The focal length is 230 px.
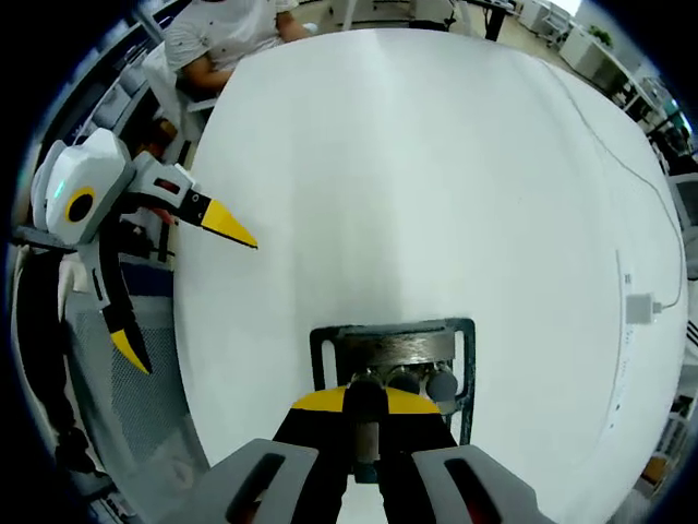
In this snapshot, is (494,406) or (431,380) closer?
(431,380)

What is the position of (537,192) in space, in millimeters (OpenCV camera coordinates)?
(189, -91, 183)

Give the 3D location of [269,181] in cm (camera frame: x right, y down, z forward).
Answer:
(-9.3, -9.9, 21.0)

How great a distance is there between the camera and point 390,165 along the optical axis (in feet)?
0.66

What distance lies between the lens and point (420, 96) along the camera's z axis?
0.21 m

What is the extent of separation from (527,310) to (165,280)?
0.40 meters

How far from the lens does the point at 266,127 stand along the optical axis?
221mm

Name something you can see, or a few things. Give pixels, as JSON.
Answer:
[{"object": "seated person", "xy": [225, 38]}]

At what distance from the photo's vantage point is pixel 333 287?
7.58 inches

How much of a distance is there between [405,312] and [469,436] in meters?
0.14

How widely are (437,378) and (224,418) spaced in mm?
232

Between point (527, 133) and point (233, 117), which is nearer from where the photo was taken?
point (527, 133)

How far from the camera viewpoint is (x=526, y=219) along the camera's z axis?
182 millimetres

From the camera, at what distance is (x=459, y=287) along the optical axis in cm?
18.2

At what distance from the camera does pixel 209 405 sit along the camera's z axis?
19.3 centimetres

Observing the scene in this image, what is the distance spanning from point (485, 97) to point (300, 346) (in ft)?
1.20

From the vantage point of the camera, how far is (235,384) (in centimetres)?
19.2

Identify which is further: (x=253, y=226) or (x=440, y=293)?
(x=253, y=226)
